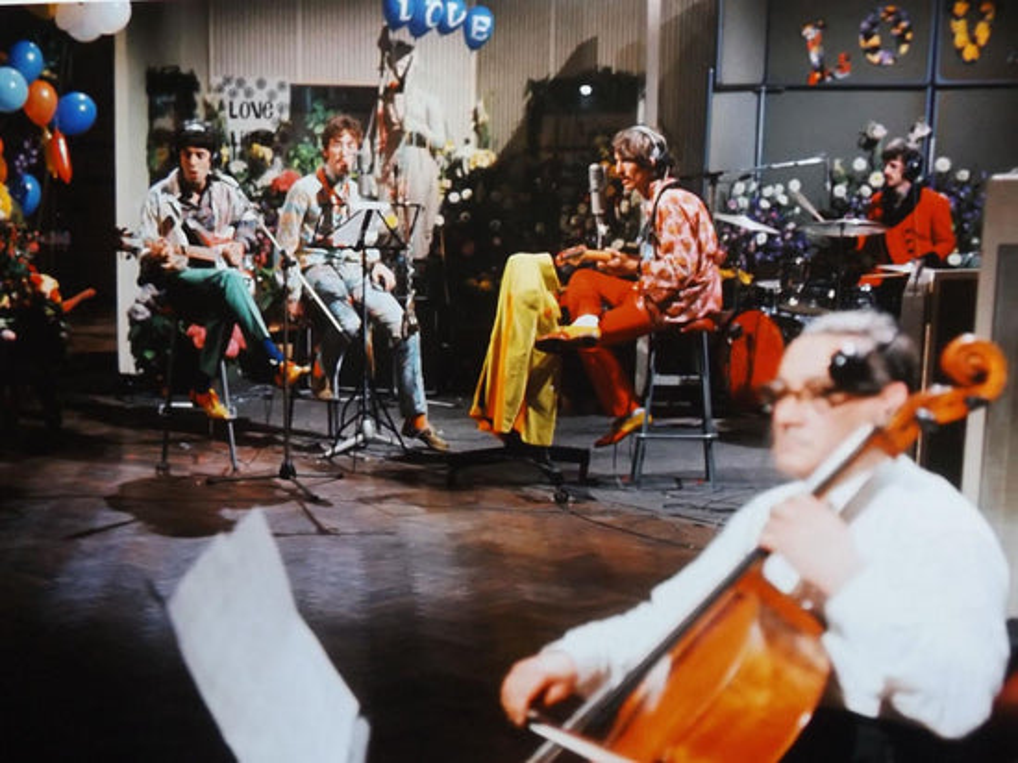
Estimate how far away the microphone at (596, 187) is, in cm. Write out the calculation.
Edge pixels: (597, 162), (597, 220)
Actual size parallel to the image plane ≈ 32.0 cm
Size in pixels = 220 − 162 = 58 px
Focal length ≈ 1110 px
Distance from the camera = focal length × actual size / size in pixels = 1110 × 32.0 / 58 = 612.4 cm
